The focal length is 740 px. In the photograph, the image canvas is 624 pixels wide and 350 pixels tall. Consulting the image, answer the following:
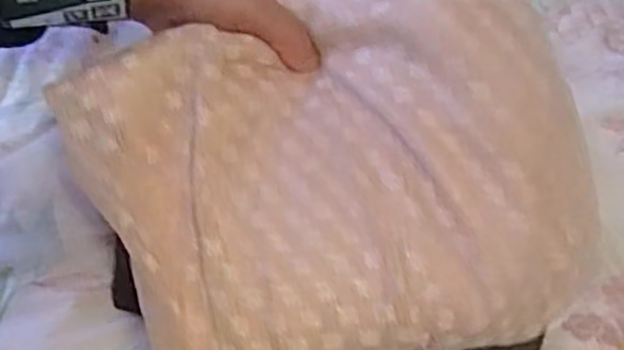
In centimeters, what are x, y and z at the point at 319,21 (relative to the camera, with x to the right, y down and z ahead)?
(0.4, -8.9, 43.5)

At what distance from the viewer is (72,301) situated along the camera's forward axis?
482mm

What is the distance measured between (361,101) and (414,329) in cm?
12.3

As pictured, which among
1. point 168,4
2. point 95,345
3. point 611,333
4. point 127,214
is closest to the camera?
point 127,214

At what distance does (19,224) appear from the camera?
18.90 inches

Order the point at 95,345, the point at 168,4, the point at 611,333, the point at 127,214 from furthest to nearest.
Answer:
the point at 611,333
the point at 95,345
the point at 168,4
the point at 127,214

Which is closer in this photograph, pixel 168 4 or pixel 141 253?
pixel 141 253

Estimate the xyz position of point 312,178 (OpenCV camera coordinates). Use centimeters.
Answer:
(-0.1, 0.1, 40.8)

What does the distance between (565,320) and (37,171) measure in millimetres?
374

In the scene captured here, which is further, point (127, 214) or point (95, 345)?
point (95, 345)

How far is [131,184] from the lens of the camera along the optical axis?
1.260ft

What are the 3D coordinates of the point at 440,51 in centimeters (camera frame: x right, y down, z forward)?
(6.7, -6.6, 40.7)

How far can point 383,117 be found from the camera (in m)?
0.415

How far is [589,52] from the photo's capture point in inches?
24.43

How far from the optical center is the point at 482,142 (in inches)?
16.06

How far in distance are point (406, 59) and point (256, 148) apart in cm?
9.5

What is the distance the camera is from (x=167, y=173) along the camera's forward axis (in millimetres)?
403

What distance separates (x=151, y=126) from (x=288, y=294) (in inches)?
4.50

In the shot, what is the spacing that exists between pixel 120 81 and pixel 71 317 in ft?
0.591

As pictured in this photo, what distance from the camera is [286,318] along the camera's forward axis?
38.9cm

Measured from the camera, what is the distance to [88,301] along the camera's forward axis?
1.592ft

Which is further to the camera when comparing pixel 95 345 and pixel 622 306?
pixel 622 306

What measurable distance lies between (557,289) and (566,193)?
5.2 cm
